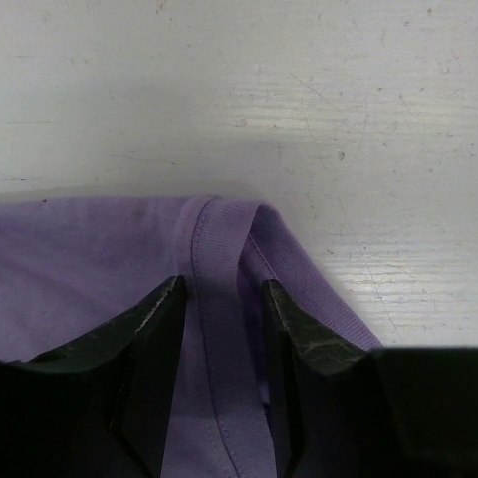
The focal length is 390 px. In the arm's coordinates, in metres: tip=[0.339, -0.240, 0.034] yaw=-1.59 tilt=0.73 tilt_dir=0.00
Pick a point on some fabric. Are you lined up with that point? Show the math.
Fabric: pixel (26, 276)
Where the gripper would land, going straight down: (222, 286)
Offset right in the image ~ -0.083 m
Offset up in the image ~ 0.000 m
Image right, in the arm's axes = (cos(yaw), sin(yaw)) = (cos(-1.59), sin(-1.59)) = (-0.019, -1.000)
Image up, in the arm's axes = (-sin(yaw), cos(yaw)) = (1.000, -0.019)
Move = offset right * image right + offset up * image up = -0.083 * (-0.019, -1.000) + 0.000 * (1.000, -0.019) = (0.002, 0.083) m
Goal = tip + move = (0.339, -0.240) + (0.002, 0.083) = (0.341, -0.157) m
Length of the move = sqrt(0.002**2 + 0.083**2) = 0.083 m
Lined up (within 0.02 m)? 0.083 >= 0.02, so no
